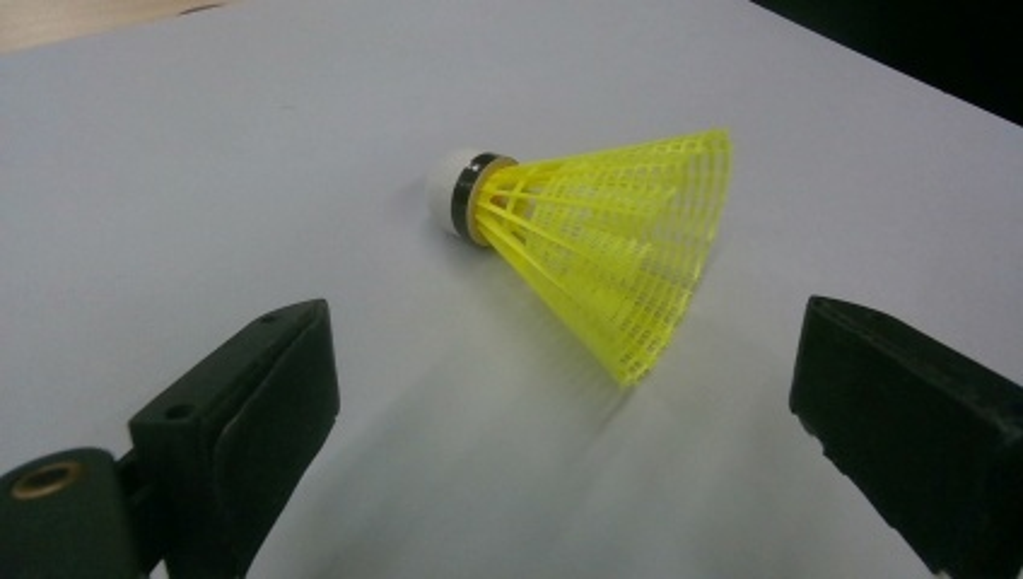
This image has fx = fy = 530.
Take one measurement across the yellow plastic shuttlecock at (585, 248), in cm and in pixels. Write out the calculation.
Actual size: about 4.8 cm
Opposite edges: (578, 156), (593, 351)
Apparent size = sqrt((593 - 578)^2 + (351 - 156)^2) = 196 px
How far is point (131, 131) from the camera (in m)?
0.172
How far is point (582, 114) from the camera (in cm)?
21.7
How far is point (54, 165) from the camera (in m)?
0.159
